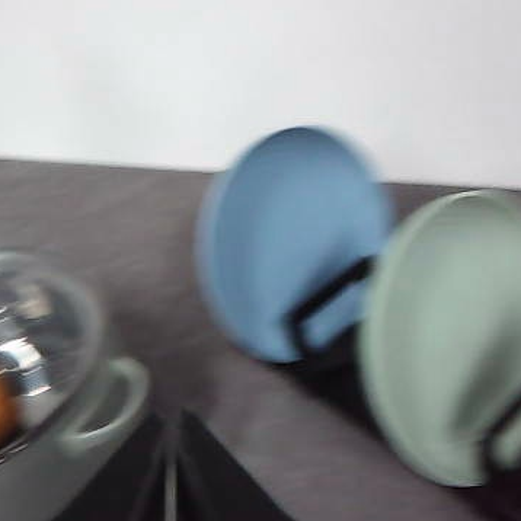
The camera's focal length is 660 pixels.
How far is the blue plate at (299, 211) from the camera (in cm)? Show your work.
True size ≈ 18.8 cm
Opposite edges: (217, 320), (348, 148)
Size in the image = sqrt((348 - 217)^2 + (320 - 148)^2) = 216 px
Depth = focal length * true size / size in the image = 660 * 18.8 / 216 = 57.4 cm
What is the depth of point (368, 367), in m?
0.414
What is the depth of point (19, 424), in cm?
51.9
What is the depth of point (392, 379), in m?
0.433
